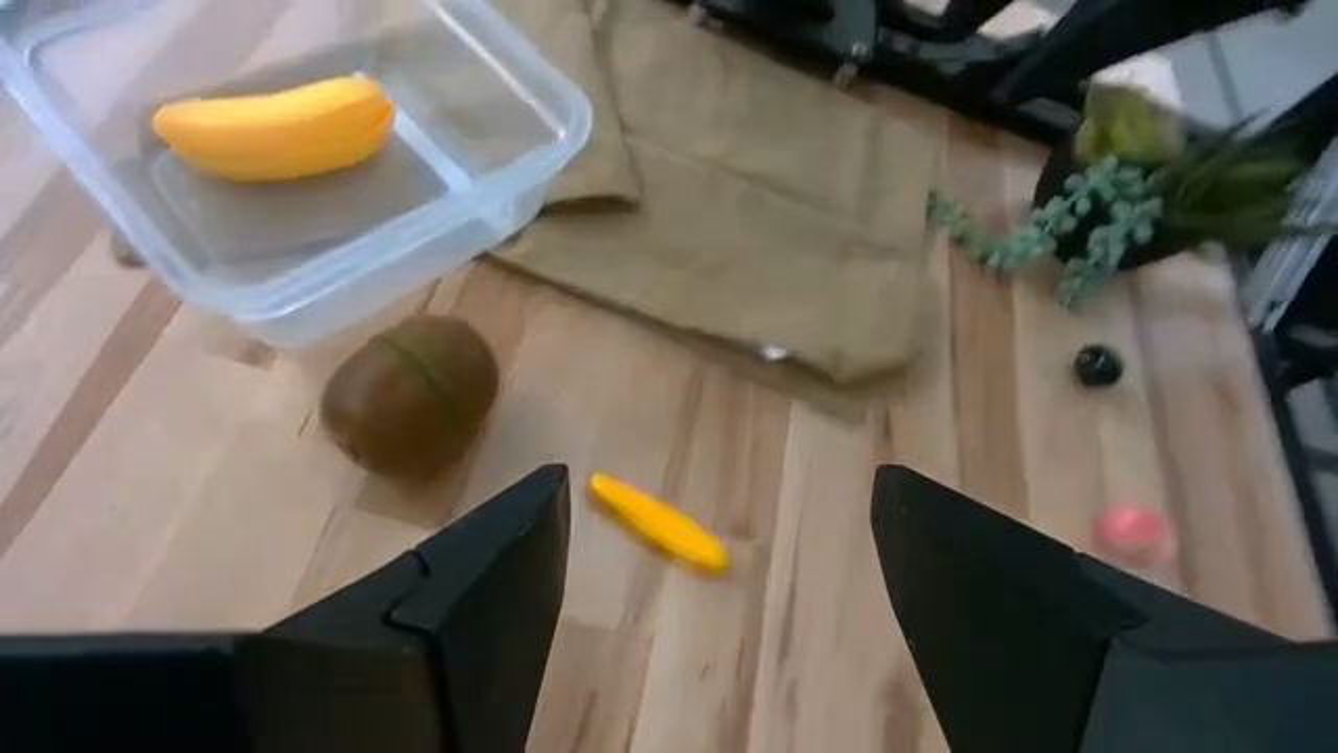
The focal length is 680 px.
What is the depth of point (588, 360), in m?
0.313
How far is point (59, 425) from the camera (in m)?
0.245
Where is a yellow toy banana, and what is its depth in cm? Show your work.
Pixel: (289, 134)
Edge pixels: (270, 94), (283, 179)
Apparent span = √((283 − 270)² + (179 − 94)²) = 86 px
True span ≈ 3.5 cm
Distance from the camera = focal length × true span / apparent span = 680 × 3.5 / 86 = 27.7 cm
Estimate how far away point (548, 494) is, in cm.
9.1
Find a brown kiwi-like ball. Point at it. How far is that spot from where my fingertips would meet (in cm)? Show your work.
Where the fingertips would meet: pixel (735, 501), depth ≈ 11.0 cm
Brown kiwi-like ball: pixel (410, 390), depth ≈ 23.9 cm
Ahead = object depth − fingertip depth = 23.9 − 11.0 = 12.9 cm
Right of the fingertips ≈ -10.3 cm
Down from the fingertips ≈ -1.6 cm
Straight-line distance = √(ahead² + right² + down²) = √(12.9² + (-10.3)² + (-1.6)²) = 16.6 cm
